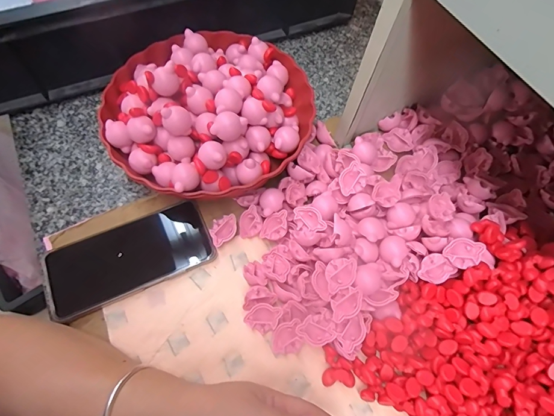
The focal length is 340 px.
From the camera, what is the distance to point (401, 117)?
0.43m

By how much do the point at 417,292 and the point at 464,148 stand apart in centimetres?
18.8

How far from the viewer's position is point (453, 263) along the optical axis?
0.33 meters

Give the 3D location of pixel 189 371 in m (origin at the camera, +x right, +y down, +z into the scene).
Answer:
(-0.083, 0.154, 0.324)

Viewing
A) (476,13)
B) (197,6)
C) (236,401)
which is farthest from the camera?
(197,6)

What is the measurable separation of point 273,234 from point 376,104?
184 millimetres

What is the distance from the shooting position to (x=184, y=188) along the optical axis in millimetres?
344

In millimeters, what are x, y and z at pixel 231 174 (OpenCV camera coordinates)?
(-50, -37, 380)

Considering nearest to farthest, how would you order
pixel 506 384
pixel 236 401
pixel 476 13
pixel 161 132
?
pixel 476 13 < pixel 236 401 < pixel 506 384 < pixel 161 132

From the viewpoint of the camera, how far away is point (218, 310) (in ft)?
1.15

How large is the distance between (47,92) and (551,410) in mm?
629

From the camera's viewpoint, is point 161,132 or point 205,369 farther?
point 161,132

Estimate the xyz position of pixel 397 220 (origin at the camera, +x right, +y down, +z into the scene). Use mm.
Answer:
(127, 14, 359)

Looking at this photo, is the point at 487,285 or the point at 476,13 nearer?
the point at 476,13

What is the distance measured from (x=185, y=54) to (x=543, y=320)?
0.46m

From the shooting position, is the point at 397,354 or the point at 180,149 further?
the point at 180,149

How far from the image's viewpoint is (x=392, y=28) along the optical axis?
0.28m

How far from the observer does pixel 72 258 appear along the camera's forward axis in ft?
1.16

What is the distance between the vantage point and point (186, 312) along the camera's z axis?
1.135ft

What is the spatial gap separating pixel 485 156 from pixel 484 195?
0.186ft

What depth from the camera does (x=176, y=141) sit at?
361 mm

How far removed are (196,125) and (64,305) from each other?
0.732ft

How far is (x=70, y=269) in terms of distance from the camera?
0.35 meters
